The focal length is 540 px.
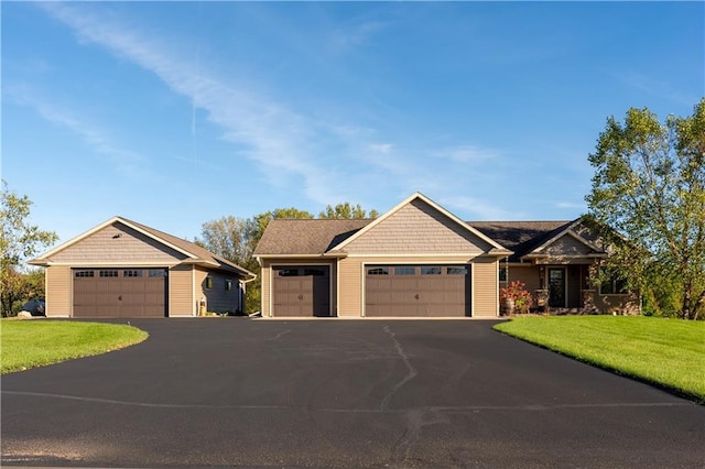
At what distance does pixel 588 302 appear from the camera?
2770 centimetres

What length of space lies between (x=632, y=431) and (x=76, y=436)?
664 cm

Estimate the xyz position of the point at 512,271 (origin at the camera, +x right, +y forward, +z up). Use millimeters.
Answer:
(8478, 28734, -1952)

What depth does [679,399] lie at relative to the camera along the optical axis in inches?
321

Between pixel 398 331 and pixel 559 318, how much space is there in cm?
827

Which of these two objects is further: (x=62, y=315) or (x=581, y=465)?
(x=62, y=315)

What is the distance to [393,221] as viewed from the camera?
26.3m

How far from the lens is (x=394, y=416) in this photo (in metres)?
7.15

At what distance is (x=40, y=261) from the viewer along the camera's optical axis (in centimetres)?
2770

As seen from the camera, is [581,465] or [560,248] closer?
[581,465]

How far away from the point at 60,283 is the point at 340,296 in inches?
577

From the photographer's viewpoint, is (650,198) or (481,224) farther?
(481,224)

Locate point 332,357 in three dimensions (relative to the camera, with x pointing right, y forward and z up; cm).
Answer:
(-46, 1225, -277)

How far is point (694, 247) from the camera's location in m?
25.4

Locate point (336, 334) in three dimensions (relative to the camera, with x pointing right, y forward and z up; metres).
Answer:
(-0.51, 17.38, -3.19)

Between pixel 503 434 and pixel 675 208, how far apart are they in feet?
76.3

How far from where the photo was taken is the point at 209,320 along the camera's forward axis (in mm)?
24438

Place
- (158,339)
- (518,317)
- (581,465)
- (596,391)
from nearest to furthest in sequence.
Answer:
(581,465), (596,391), (158,339), (518,317)

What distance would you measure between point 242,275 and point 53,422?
1384 inches

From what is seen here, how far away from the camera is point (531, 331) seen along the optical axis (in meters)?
17.4

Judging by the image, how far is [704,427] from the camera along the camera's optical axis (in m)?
6.69

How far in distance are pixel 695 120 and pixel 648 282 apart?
7.92m

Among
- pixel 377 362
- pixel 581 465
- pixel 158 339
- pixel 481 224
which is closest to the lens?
pixel 581 465
